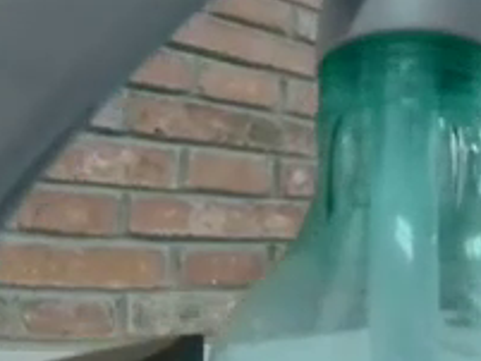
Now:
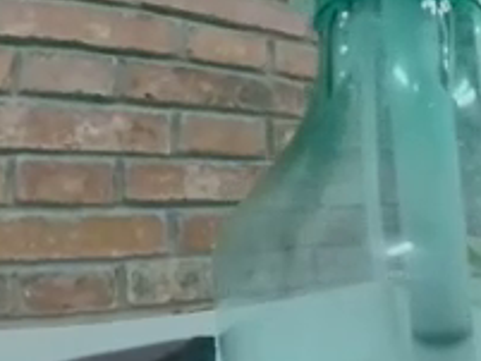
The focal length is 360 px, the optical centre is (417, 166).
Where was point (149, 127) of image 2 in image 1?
[156, 162]
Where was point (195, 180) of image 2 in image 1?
[199, 216]
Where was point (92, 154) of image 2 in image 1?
[98, 185]
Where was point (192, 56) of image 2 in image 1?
[203, 92]
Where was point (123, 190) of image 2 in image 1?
[127, 222]
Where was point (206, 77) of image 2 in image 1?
[217, 114]
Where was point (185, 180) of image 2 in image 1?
[190, 216]
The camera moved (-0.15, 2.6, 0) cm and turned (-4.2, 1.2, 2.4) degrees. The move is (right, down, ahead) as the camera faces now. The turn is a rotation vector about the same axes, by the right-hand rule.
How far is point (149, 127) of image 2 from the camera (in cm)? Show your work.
Same point in image 1: (156, 162)
Lens distortion: too large to triangulate
Depth ≈ 35.5 cm
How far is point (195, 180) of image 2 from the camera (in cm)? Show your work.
Same point in image 1: (199, 216)
Lens distortion: too large to triangulate
Depth ≈ 38.8 cm
